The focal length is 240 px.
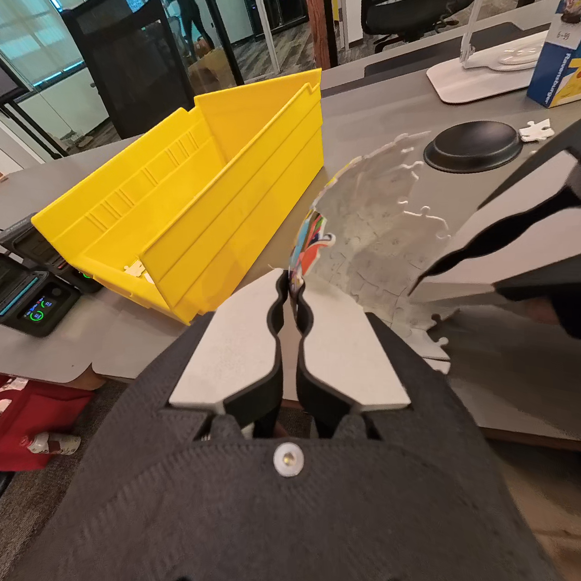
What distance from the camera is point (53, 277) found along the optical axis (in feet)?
1.048

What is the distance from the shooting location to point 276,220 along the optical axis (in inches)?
10.90

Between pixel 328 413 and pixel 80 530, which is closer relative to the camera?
pixel 80 530

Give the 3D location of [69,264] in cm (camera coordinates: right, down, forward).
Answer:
(-28.1, -3.3, 31.0)

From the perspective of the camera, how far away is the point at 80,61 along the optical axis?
392.4 cm

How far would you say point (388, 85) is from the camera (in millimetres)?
434

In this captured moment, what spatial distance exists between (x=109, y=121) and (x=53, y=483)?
5.556m

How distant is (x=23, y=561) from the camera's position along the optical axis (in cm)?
3.9

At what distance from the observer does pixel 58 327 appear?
1.056ft

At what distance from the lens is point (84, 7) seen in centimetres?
84.3

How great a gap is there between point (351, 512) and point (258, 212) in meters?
0.237

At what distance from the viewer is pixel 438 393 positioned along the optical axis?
65 mm

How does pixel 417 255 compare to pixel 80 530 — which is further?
pixel 417 255

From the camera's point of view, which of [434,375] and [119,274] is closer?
[434,375]

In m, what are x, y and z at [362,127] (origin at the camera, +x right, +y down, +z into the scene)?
(0.110, -0.250, 0.375)

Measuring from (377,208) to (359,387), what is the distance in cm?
12.9

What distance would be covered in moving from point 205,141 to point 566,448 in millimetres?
492
